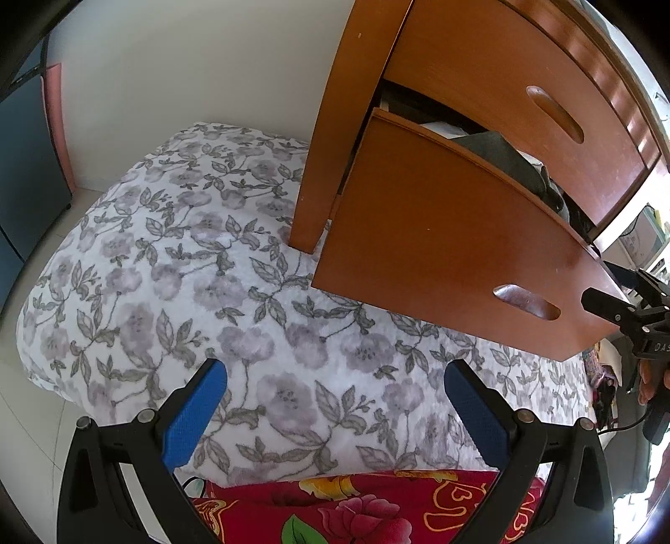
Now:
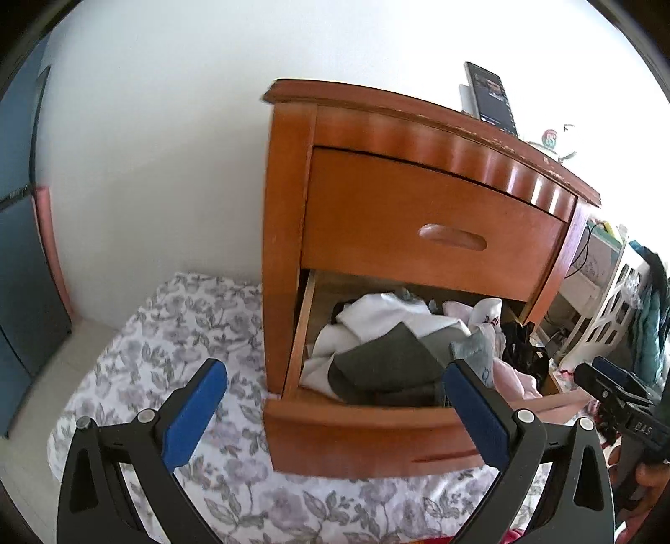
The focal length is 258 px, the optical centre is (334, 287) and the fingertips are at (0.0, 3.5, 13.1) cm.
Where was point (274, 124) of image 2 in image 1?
out of view
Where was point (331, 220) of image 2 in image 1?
[436, 36]
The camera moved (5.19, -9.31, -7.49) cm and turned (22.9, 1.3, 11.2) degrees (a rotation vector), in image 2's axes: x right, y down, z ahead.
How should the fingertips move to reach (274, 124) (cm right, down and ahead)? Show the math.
Same point in image 1: out of view, so can't triangulate
Depth ≈ 22.2 cm
Right of the camera ≈ -6.2 cm
Down from the camera ≈ -16.9 cm
Offset = (right, down, depth) - fingertips = (-6.2, -16.9, 22.2) - (0.0, 3.5, 13.1) = (-6.2, -20.4, 9.1) cm
Is that point where the fingertips would close? no
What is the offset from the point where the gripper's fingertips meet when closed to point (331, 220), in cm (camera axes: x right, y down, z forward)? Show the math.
Same point in image 1: (436, 36)
Lens distortion: too large to triangulate
Depth ≈ 28.9 cm
Right of the camera ≈ -0.3 cm
Down from the camera ≈ -7.7 cm
Offset = (right, down, depth) - fingertips = (-0.3, -7.7, 28.9) - (0.0, 3.5, 13.1) = (-0.3, -11.2, 15.8) cm
Is that point where the fingertips would close? no
